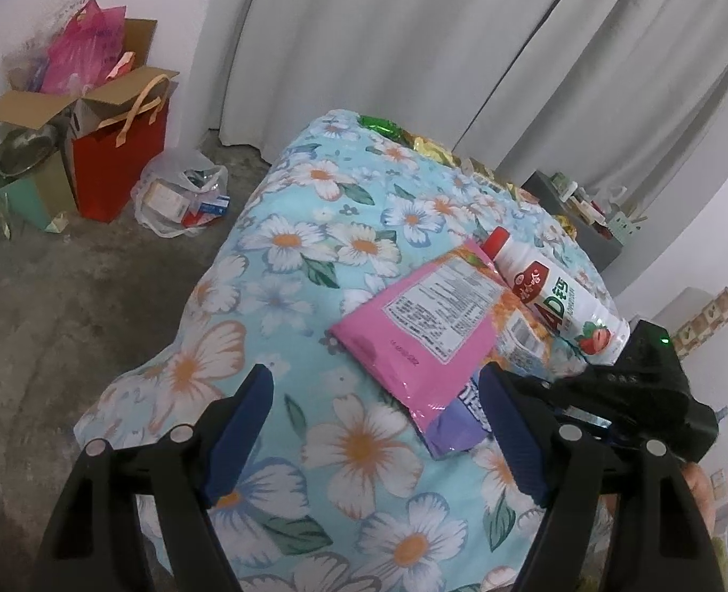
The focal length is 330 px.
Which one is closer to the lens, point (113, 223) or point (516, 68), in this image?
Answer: point (113, 223)
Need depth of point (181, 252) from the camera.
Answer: approx. 30.0 inches
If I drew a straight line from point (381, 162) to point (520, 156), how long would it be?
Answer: approx. 41.6 inches
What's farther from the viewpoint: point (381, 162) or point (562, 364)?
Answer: point (381, 162)
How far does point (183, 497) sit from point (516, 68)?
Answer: approx. 51.3 inches
